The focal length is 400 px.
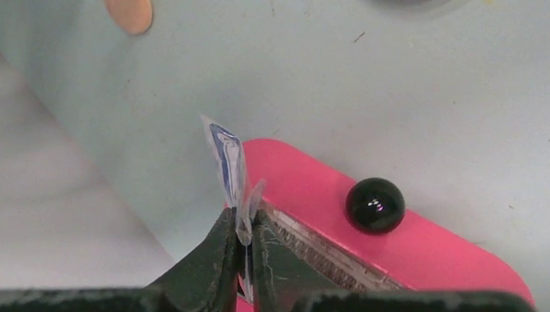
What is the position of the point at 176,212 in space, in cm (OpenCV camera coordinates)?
(-13.5, 7.6, 52.9)

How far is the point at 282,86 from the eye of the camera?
320 mm

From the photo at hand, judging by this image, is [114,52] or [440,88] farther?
[114,52]

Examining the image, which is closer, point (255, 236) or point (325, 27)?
point (255, 236)

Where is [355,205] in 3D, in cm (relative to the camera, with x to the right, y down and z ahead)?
(4.2, 2.6, 21.2)

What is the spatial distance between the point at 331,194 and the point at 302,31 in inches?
4.82

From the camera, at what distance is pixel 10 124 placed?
1.768ft

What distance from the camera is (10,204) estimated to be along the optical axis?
1.660 ft

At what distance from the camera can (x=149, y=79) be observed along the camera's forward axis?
406mm

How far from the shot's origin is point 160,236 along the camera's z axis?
1.971 ft

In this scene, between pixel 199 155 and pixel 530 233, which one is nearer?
pixel 530 233

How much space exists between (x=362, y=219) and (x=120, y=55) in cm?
31.9

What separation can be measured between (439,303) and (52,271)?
59.0 cm

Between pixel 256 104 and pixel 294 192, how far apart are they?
0.440ft

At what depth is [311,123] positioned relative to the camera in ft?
1.068

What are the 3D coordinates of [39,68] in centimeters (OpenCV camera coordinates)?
(-32.0, -11.9, 51.9)

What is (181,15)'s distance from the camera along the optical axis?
1.100 ft

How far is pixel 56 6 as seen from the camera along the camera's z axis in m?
0.422

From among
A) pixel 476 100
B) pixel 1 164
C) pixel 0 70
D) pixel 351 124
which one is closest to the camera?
pixel 476 100

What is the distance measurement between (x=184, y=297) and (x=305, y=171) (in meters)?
0.182

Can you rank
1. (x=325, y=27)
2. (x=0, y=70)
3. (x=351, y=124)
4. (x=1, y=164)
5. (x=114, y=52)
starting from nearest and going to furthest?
(x=325, y=27) < (x=351, y=124) < (x=114, y=52) < (x=1, y=164) < (x=0, y=70)

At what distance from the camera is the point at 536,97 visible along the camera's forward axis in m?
0.232

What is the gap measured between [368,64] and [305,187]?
0.324 ft
